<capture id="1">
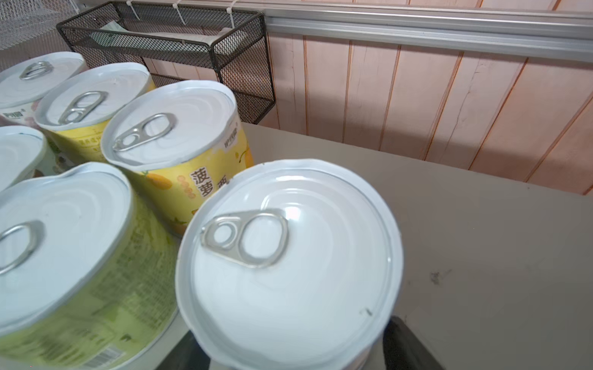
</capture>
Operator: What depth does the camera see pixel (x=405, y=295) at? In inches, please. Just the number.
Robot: 5.1
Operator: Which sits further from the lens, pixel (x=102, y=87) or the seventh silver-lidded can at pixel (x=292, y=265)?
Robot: pixel (x=102, y=87)
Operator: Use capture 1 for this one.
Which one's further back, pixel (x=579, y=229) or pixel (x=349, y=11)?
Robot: pixel (x=349, y=11)
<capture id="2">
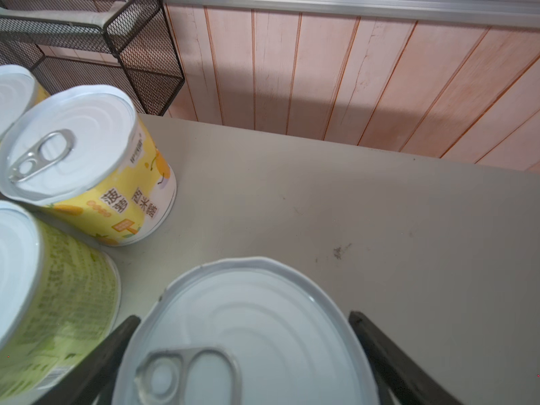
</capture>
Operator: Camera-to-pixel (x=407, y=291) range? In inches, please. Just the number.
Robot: 5.5
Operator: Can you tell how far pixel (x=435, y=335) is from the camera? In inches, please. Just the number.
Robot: 5.1
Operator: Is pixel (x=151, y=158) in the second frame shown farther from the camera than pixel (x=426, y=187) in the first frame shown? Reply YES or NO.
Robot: NO
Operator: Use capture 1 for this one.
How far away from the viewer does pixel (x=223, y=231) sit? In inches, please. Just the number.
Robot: 3.5
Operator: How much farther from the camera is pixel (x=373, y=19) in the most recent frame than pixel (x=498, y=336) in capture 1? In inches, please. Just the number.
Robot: 7.3
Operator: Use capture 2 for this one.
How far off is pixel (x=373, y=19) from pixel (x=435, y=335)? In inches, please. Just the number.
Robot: 13.1
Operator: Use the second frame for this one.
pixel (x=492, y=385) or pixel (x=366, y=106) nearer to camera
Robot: pixel (x=492, y=385)
